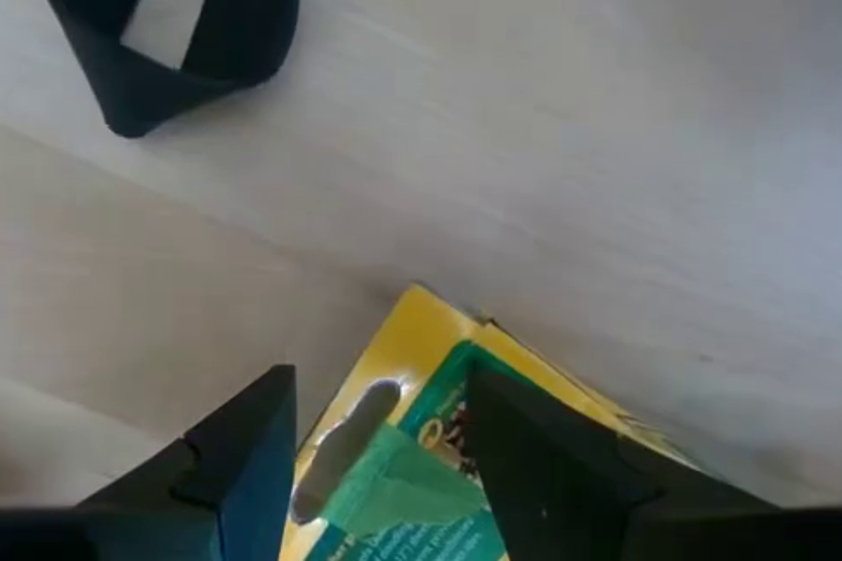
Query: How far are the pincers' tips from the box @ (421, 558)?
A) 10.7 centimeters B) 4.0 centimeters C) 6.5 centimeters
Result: B)
